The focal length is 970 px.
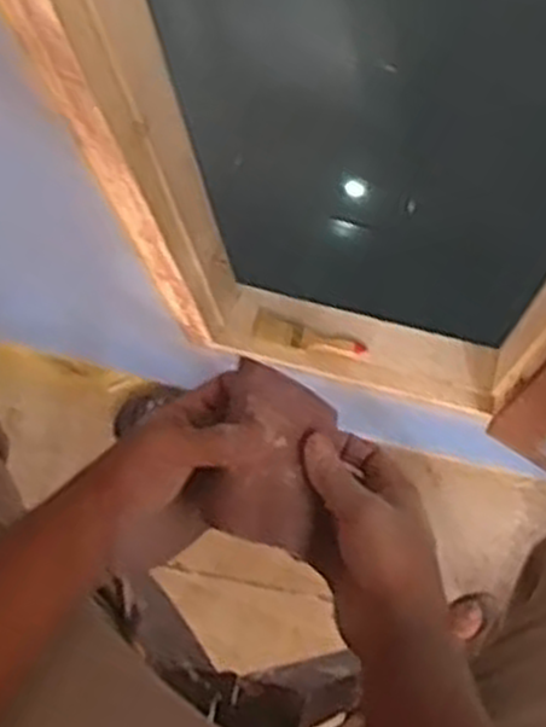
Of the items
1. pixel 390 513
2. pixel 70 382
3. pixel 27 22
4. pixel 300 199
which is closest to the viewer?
pixel 390 513

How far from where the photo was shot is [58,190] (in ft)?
5.355

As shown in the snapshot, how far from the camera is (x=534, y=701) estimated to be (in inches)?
22.35

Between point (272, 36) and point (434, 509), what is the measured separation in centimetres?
129.8

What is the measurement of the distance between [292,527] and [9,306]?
1237 mm

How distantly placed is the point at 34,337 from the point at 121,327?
6.02 inches

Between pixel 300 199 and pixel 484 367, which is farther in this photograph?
pixel 300 199

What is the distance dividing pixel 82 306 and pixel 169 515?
117.8cm

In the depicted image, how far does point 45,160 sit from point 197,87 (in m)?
1.039

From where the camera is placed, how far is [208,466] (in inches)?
23.72

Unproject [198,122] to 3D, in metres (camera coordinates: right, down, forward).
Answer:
(-0.200, -0.652, 2.573)

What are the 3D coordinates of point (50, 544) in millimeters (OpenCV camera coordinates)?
(-120, 96, 566)

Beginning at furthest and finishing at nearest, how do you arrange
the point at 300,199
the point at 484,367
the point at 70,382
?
1. the point at 300,199
2. the point at 70,382
3. the point at 484,367

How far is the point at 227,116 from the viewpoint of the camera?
8.420 feet

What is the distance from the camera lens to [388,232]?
2465 millimetres

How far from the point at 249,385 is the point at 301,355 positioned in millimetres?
926

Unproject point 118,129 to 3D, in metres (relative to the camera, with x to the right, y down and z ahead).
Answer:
(-0.135, -0.207, 0.848)

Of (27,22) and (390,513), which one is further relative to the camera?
(27,22)

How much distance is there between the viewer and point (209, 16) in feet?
8.187

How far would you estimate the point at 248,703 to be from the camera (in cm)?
64.6

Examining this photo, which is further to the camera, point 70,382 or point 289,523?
point 70,382

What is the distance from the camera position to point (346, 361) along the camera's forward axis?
60.22 inches

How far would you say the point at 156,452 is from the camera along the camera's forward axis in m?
0.605
